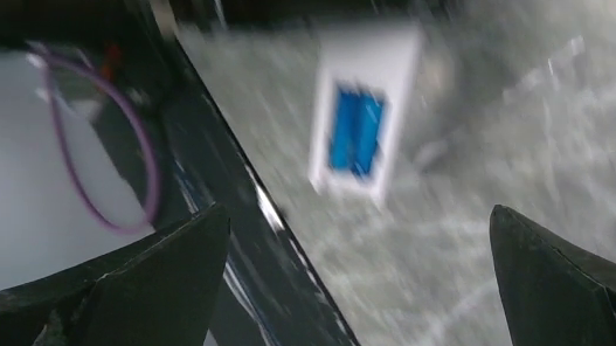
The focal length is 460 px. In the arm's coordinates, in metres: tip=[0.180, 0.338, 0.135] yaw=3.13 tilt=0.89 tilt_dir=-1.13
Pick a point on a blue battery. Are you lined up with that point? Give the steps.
Blue battery: pixel (372, 105)
Spot straight below the gripper: (473, 172)
Offset right in the picture: about -0.015 m
Offset up in the picture: about 0.036 m
Picture right, in the arm's axes = (cos(yaw), sin(yaw)) = (cos(3.13), sin(3.13)) = (-1.000, 0.012)
Picture up, in the arm's axes = (-sin(yaw), cos(yaw)) = (-0.012, -1.000)
Move = offset right * picture right + offset up * picture up = -0.015 * (-1.000, 0.012) + 0.036 * (-0.012, -1.000) = (0.015, -0.036) m
New position = tip + move = (0.180, 0.338) + (0.015, -0.036) = (0.195, 0.302) m
Length of the move = sqrt(0.015^2 + (-0.036)^2) = 0.039 m
Lined up (within 0.02 m)? 0.039 >= 0.02, so no
